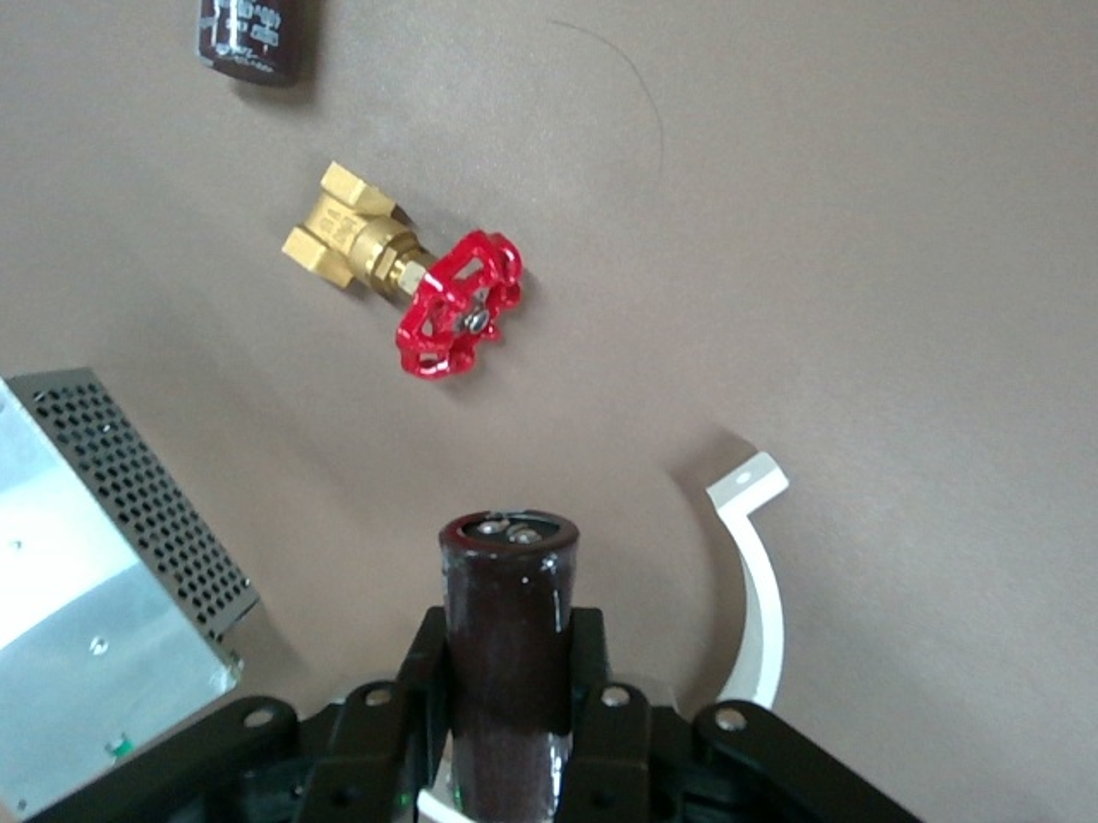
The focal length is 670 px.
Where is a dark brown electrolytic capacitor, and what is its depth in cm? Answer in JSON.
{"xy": [508, 575], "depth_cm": 12.8}
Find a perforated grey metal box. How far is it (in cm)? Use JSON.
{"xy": [102, 547], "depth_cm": 21.4}
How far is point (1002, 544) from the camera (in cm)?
24.7
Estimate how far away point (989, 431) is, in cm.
24.0
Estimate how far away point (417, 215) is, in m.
0.23
